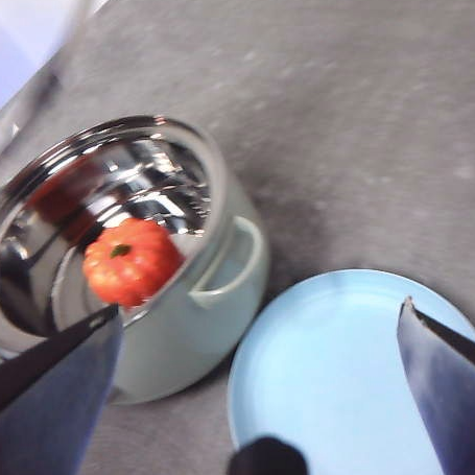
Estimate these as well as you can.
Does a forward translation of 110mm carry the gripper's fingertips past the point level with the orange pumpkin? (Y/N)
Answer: N
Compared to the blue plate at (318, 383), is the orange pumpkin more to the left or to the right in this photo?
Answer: left
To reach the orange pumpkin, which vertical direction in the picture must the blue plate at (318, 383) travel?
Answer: up
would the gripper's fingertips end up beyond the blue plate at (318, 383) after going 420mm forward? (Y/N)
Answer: Y
